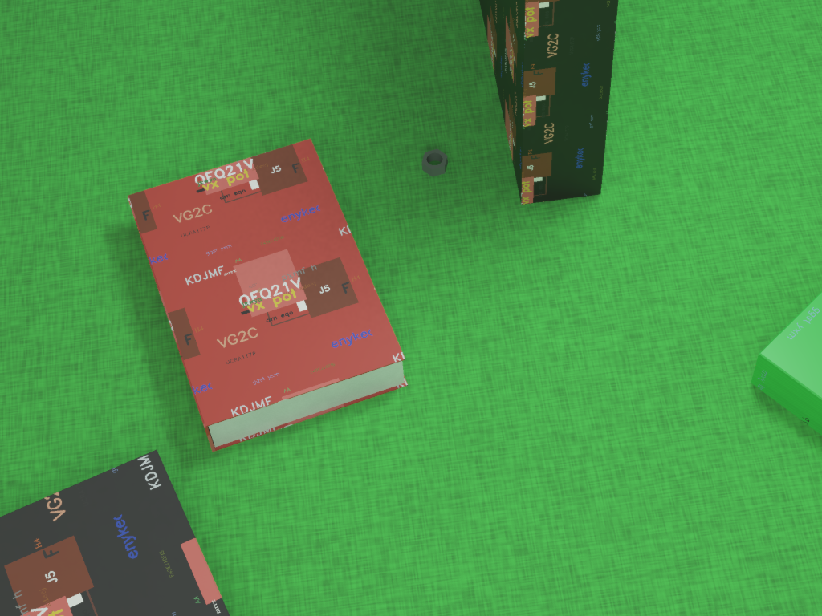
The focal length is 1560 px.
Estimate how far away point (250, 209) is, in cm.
102.0
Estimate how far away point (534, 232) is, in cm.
103.9
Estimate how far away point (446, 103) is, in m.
1.104
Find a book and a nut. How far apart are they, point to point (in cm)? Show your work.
Book: pixel (266, 294), depth ≈ 98.2 cm
Nut: pixel (433, 157), depth ≈ 107.3 cm
Offset in the image plane ≈ 14.3 cm
Depth offset = 107.3 − 98.2 = 9.1 cm
Total distance = √(offset in the image plane² + depth offset²) = √(14.3² + 9.1²) = 16.9 cm
